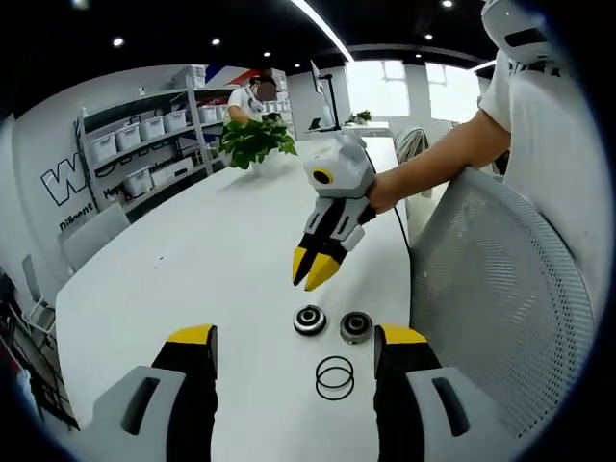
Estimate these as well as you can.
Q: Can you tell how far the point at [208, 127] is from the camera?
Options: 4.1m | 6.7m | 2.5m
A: 2.5m
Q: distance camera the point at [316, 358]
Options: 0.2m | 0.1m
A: 0.2m
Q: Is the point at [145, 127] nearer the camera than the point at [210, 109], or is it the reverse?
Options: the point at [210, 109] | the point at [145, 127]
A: the point at [145, 127]
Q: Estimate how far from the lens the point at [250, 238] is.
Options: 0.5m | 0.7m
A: 0.5m
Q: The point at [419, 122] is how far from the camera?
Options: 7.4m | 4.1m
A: 4.1m
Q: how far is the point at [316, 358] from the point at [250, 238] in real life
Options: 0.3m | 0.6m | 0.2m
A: 0.3m
